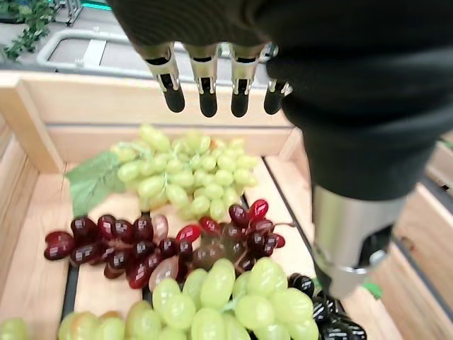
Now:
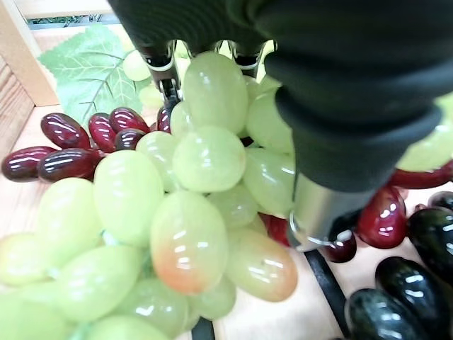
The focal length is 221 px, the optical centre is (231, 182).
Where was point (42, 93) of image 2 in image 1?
[47, 167]
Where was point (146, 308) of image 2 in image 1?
out of view
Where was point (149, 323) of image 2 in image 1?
out of view
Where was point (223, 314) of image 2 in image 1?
out of view
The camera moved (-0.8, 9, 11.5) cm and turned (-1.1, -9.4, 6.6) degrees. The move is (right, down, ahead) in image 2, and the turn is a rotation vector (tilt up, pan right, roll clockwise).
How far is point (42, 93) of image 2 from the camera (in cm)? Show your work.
In image 1: (47, 167)
Lens distortion: small
Corrected for the turn = (47, 167) rotated by (1.1, 9.4, -6.6) degrees = (101, 182)
Shift in y = 182 - 93 = 89 px
Pixels from centre = 182 - 182 = 0 px
Depth = (focal length * move down - pixels from centre * move ahead) / shift = (221 * 9 - 0 * 11.5) / 89 = (1989 - 0) / 89 = 1989 / 89 = 22.3 cm
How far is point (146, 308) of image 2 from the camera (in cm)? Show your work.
In image 1: out of view, so can't triangulate
Depth by eye: about 8.6 cm
